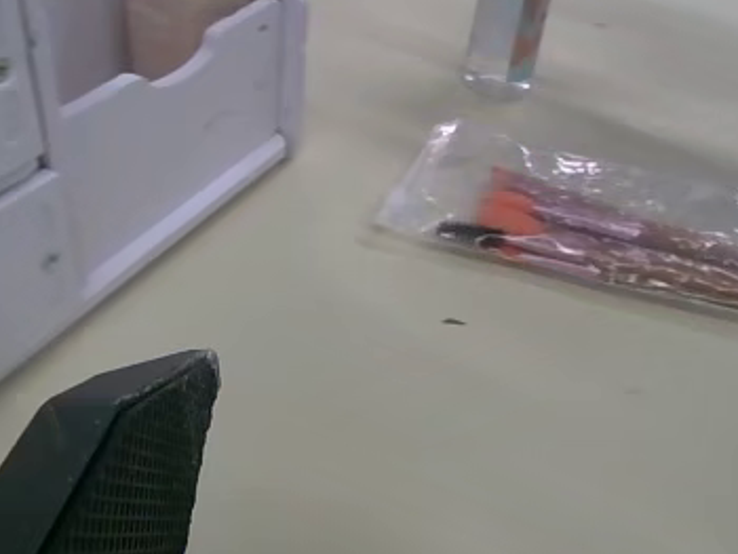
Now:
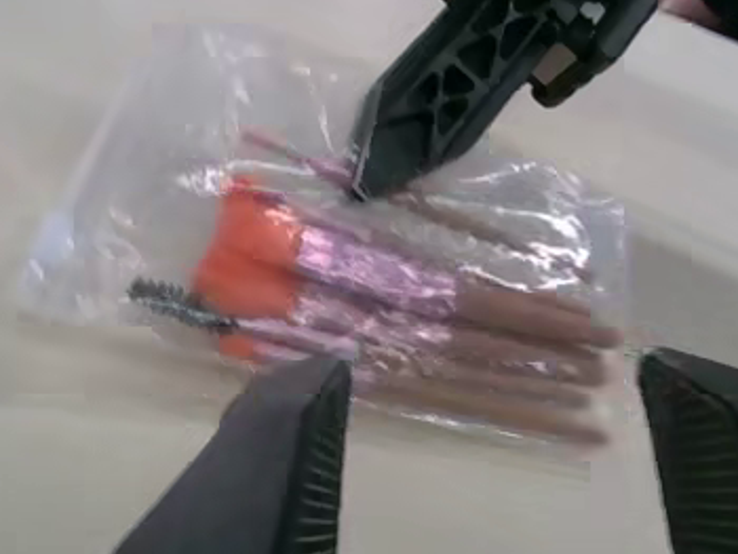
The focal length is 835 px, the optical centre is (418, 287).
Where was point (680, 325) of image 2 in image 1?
out of view
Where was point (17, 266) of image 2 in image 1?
[336, 167]
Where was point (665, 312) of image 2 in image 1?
out of view
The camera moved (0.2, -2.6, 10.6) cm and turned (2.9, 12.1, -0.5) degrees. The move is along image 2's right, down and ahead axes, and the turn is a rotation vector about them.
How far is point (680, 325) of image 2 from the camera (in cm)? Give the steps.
In image 1: out of view, so can't triangulate
Estimated depth ≈ 27.1 cm
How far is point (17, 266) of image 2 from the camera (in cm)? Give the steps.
In image 1: (336, 167)
Lens distortion: small
Without the rotation = (336, 167) rotated by (-2.9, -12.1, 0.5) degrees = (153, 204)
Shift in x = 153 − 17 = 136 px
Pixels from centre = 153 − 418 = -265 px
Depth = (focal length × move right − pixels from centre × move ahead) ÷ shift = (835 × 0.2 − (-265) × 10.6) ÷ 136 = (167 − (-2809)) ÷ 136 = 2976 ÷ 136 = 21.9 cm
